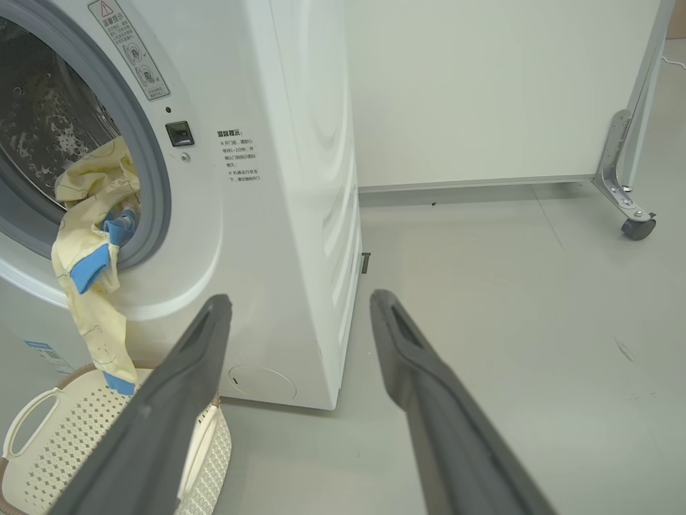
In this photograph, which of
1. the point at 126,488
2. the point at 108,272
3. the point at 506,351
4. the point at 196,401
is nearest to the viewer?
the point at 126,488

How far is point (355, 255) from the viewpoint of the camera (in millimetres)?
767

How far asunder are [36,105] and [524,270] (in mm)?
941

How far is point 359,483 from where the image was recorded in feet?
1.650

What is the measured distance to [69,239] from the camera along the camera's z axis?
16.72 inches

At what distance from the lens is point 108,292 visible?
438 mm

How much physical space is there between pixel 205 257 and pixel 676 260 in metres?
0.920

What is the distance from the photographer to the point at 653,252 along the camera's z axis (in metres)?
0.801

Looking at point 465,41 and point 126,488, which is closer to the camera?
point 126,488

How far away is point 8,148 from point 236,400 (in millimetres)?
531

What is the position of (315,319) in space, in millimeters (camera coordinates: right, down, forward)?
(-34, 75, 426)

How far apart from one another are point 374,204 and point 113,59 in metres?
0.852

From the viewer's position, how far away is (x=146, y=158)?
0.328m

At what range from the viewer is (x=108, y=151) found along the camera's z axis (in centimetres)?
51.0

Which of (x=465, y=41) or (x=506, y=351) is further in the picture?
(x=465, y=41)

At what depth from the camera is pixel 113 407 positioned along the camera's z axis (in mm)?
568

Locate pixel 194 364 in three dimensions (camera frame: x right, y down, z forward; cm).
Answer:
(-3.5, 2.6, 8.1)

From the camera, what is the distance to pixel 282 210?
32.7 cm

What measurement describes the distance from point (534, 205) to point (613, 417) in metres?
0.577

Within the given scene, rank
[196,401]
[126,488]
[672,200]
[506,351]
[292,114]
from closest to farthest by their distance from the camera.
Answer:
[126,488], [196,401], [292,114], [506,351], [672,200]

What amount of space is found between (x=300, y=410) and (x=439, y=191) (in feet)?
2.489

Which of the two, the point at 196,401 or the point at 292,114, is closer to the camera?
the point at 196,401

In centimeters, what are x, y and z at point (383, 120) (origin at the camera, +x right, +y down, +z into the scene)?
(9.5, -32.9, 87.0)
